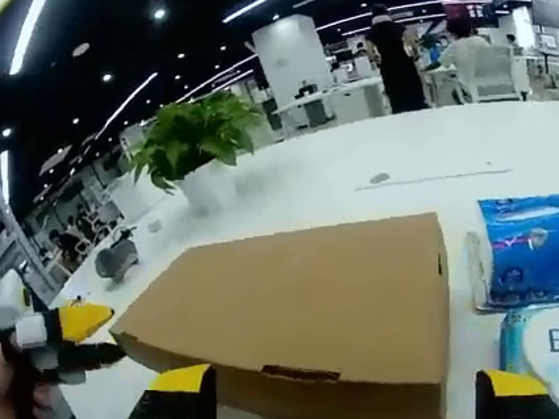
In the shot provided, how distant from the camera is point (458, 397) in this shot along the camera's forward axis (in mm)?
134

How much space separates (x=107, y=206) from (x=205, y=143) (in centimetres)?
575.2

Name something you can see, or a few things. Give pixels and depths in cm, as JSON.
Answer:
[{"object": "blue tissue pack", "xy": [543, 247], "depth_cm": 14.6}, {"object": "box", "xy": [317, 302], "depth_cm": 15.1}]

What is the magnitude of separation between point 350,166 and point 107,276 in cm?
70.4

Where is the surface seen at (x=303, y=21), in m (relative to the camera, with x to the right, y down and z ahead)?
(0.236, -3.805, 4.640)

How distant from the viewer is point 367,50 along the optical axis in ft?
7.62

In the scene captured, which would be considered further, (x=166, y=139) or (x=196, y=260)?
(x=166, y=139)

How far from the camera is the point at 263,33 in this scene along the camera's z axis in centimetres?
479.6

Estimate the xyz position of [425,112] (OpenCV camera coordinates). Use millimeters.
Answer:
(481, -357, 823)

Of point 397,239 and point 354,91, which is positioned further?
point 354,91

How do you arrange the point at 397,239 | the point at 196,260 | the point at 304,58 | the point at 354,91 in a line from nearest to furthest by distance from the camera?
1. the point at 397,239
2. the point at 196,260
3. the point at 354,91
4. the point at 304,58

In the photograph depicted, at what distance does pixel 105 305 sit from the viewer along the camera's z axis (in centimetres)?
58.3

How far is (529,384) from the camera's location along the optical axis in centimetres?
5.5

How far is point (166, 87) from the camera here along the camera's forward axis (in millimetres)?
5550

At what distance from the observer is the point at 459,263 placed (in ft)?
0.80

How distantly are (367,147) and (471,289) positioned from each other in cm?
53.6

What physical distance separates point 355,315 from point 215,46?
5.94 m

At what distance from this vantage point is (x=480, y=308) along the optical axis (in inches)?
7.28
